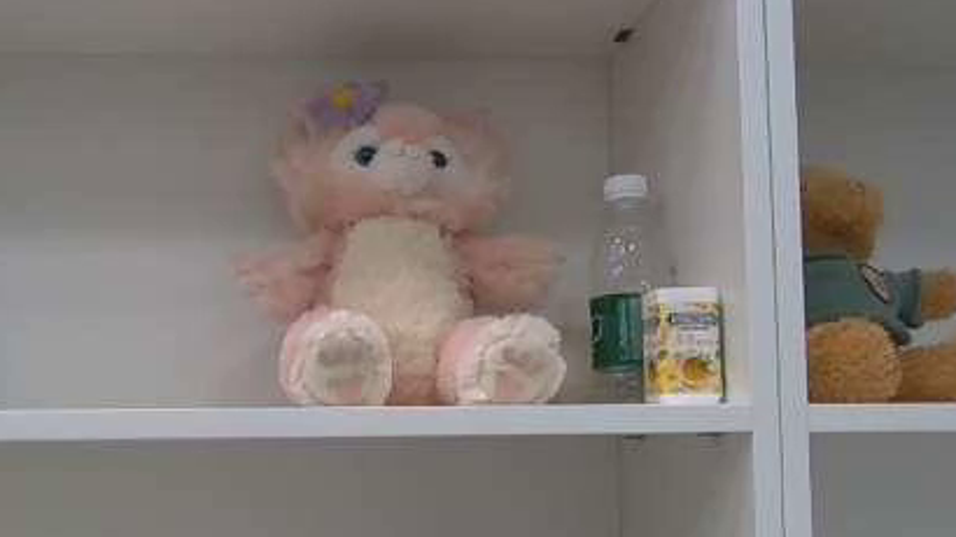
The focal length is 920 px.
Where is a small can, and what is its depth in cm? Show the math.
Pixel: (684, 316)
Endpoints: (644, 345), (721, 345)
Span in the image = 721 - 644 = 77 px
Actual span ~ 4.9 cm
Distance from the camera = focal length * actual span / span in the image = 920 * 4.9 / 77 = 58.5 cm
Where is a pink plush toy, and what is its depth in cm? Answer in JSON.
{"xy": [395, 187], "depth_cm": 68.5}
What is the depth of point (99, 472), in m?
0.78
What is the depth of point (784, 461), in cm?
57.3
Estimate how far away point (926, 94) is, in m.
0.85
